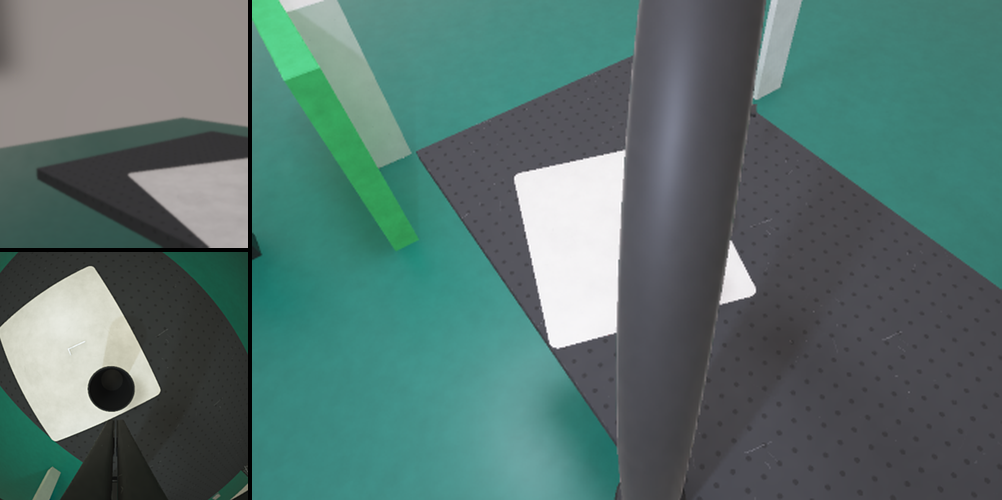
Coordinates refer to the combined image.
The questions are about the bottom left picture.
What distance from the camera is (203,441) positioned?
397 millimetres

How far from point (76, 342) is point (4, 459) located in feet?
7.555

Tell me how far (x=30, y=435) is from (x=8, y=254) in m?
2.334

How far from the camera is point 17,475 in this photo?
4.388ft

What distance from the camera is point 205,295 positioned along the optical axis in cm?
32.9

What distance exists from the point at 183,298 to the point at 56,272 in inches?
14.17

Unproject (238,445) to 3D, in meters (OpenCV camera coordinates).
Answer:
(0.503, 0.297, 0.425)

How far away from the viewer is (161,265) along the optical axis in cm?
30.8

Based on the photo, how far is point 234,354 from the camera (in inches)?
14.23

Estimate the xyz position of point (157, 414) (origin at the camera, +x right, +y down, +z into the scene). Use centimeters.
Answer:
(9.0, 10.4, 36.7)

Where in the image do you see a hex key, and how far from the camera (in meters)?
(75,346), 0.324 meters

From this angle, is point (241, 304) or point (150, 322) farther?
point (241, 304)

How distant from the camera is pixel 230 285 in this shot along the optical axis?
3.806 feet

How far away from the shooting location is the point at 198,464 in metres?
0.415

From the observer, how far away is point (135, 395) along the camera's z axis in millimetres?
354

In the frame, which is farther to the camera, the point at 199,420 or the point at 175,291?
the point at 199,420

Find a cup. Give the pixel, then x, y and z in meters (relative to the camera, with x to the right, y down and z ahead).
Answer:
(111, 388), at (-0.031, 0.031, 0.343)

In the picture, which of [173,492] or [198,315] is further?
[173,492]

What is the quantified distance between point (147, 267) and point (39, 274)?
12.32 inches
